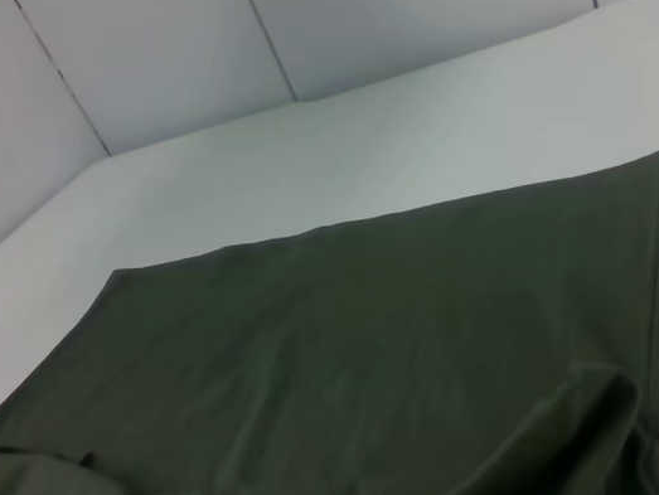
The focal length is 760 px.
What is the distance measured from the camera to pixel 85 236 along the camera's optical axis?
93.5 cm

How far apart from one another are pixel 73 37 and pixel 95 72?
0.056 m

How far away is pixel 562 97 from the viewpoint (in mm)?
695

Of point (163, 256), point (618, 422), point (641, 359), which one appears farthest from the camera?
point (163, 256)

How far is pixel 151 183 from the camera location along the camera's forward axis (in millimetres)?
1009

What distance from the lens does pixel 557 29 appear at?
2.793 feet

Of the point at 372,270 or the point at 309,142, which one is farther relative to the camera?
the point at 309,142

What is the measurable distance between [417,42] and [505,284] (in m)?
0.516

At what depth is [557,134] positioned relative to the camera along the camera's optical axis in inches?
25.05

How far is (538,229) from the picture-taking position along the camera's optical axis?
526 millimetres

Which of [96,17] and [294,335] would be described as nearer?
[294,335]

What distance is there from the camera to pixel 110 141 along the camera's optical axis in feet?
3.956

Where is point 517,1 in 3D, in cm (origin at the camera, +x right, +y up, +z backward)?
(20.8, 27.3, -86.0)

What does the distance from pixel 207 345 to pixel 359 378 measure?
0.159 m

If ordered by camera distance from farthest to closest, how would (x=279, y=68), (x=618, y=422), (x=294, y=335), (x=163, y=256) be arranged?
(x=279, y=68)
(x=163, y=256)
(x=294, y=335)
(x=618, y=422)

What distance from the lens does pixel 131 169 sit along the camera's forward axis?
43.53 inches

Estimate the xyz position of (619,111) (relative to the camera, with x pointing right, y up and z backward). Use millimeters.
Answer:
(233, 110, -626)

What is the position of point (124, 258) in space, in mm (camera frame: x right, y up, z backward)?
(-220, -12, -815)

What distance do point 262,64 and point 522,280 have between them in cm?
63.4

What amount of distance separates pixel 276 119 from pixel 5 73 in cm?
40.6

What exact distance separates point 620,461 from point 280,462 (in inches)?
7.27

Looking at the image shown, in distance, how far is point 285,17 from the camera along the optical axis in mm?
965

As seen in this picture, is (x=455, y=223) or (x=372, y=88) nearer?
(x=455, y=223)
